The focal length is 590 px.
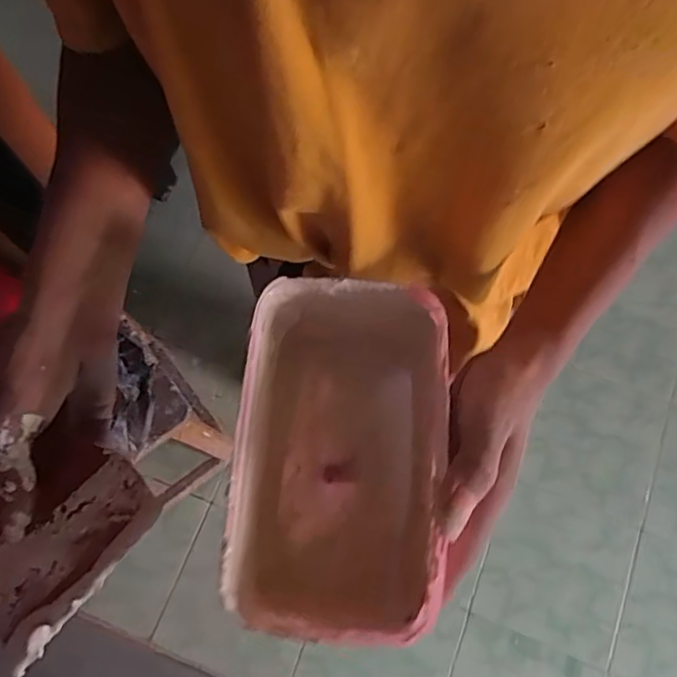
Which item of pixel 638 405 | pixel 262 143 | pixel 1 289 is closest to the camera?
pixel 262 143

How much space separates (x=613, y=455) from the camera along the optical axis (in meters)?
1.28

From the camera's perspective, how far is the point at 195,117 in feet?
0.97

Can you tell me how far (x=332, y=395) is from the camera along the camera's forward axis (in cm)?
38.8

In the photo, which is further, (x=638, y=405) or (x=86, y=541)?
(x=638, y=405)

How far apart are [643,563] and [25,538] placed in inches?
50.42

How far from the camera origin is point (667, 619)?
120.5 cm

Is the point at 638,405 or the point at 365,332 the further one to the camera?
the point at 638,405

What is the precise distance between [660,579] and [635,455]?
0.843 feet

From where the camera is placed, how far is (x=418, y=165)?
30.3cm

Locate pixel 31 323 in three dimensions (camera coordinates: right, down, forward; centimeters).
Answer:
(-17.9, -0.9, 34.0)

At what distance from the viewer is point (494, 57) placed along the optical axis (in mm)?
220

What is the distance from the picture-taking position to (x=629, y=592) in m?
1.23

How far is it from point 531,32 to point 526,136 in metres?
0.05

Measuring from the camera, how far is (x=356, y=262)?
14.83 inches

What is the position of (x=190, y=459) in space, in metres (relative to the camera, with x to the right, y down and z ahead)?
(-0.301, 0.247, 1.190)

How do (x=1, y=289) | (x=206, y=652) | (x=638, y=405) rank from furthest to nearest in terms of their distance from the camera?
1. (x=638, y=405)
2. (x=206, y=652)
3. (x=1, y=289)

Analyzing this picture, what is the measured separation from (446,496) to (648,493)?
1.20m

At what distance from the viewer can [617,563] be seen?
124.3cm

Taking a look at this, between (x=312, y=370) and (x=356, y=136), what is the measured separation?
166 millimetres

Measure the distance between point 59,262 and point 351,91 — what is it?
8.15 inches

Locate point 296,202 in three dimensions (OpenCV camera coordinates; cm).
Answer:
(-2.3, -7.4, 32.1)

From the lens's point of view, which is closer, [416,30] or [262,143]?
[416,30]
